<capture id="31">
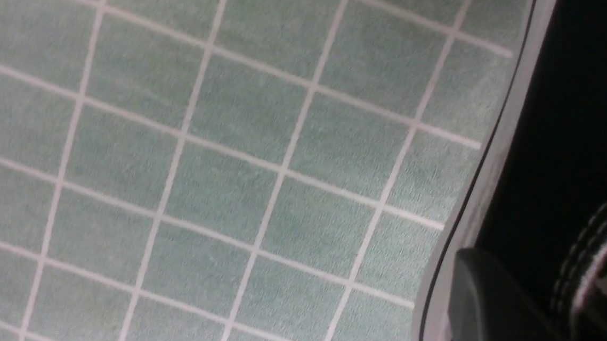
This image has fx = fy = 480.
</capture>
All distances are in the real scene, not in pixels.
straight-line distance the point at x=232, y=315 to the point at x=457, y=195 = 11 cm
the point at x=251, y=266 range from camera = 21 cm
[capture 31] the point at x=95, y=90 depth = 20 cm
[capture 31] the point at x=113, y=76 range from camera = 20 cm
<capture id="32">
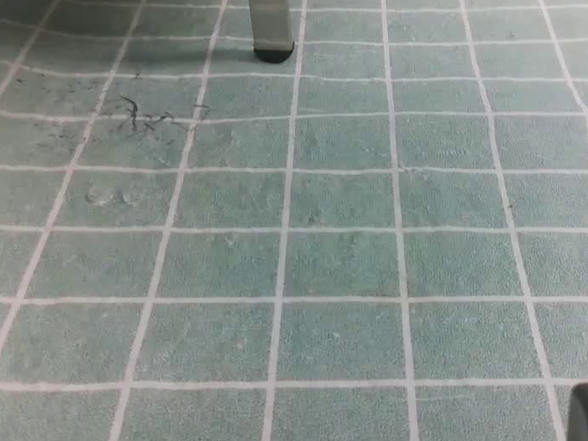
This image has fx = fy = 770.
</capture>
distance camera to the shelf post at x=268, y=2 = 40 cm
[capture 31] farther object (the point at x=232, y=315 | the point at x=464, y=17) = The point at x=232, y=315
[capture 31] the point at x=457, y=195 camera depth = 20 cm
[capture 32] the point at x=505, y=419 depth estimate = 23 cm
